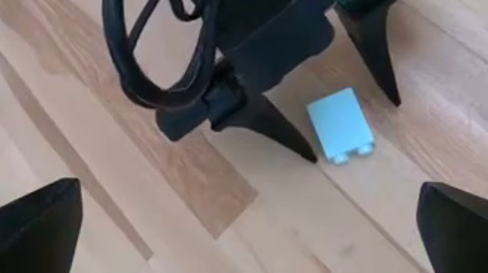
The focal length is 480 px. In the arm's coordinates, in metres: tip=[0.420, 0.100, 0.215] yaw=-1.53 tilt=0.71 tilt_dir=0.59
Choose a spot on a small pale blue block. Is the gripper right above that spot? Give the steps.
Small pale blue block: pixel (340, 122)
Where the gripper would land: (367, 220)
Error right in the image ≈ -0.011 m
Error up in the image ≈ 0.063 m
Image right, in the arm's axes = (cos(yaw), sin(yaw)) = (cos(-1.53), sin(-1.53)) = (0.041, -0.999)
Image up, in the arm's axes = (-sin(yaw), cos(yaw)) = (0.999, 0.041)
Move = error right × image right + error up × image up = -0.011 × (0.041, -0.999) + 0.063 × (0.999, 0.041) = (0.062, 0.014) m
New position = tip + move = (0.420, 0.100) + (0.062, 0.014) = (0.482, 0.114) m
Length of the move = √(0.062² + 0.014²) = 0.064 m
Lined up (within 0.02 m)? 0.064 ≥ 0.02, so no
